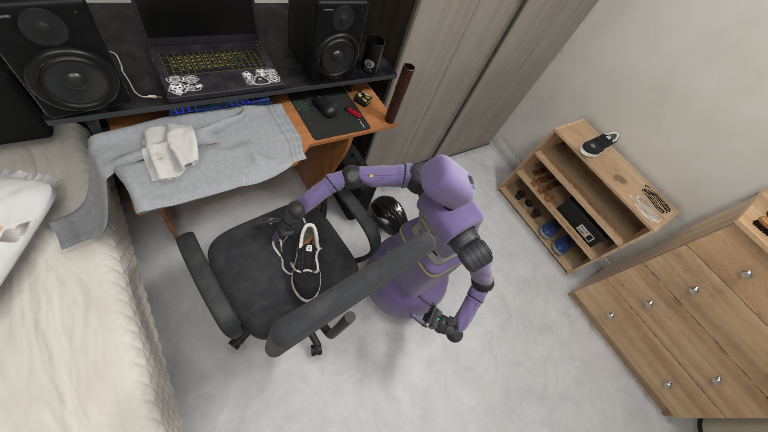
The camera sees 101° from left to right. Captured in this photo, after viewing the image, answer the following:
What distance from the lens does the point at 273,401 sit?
1.320 m

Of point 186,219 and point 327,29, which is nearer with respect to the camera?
point 327,29

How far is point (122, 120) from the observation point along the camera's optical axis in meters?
0.983

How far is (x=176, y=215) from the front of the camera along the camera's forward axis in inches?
63.52

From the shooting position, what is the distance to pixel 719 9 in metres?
1.421

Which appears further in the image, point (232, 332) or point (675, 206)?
point (675, 206)

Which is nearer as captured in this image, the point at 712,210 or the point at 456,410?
the point at 456,410

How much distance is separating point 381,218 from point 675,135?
5.342ft

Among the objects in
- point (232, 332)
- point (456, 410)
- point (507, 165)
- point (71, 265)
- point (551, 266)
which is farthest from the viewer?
point (507, 165)

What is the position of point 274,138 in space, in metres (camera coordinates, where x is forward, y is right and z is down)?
(1.100, -0.380, -0.269)

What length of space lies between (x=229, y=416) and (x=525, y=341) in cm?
150.2

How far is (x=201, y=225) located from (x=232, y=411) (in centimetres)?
87.7

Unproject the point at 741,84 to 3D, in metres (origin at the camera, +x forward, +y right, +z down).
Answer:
(1.438, 1.621, -0.596)

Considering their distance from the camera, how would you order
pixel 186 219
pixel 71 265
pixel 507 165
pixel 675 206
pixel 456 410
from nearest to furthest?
pixel 71 265 → pixel 456 410 → pixel 186 219 → pixel 675 206 → pixel 507 165

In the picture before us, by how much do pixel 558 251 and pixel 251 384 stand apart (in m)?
1.924

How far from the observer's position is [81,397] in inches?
32.45

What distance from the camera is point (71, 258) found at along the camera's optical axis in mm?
980

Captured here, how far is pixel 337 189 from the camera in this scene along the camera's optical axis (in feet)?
3.558

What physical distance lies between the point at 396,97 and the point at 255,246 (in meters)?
0.768

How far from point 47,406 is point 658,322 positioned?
7.866 feet

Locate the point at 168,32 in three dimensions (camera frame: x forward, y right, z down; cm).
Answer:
(100.1, -68.0, -57.9)

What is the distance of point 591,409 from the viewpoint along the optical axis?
1.677 m

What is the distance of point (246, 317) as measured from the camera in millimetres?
1043
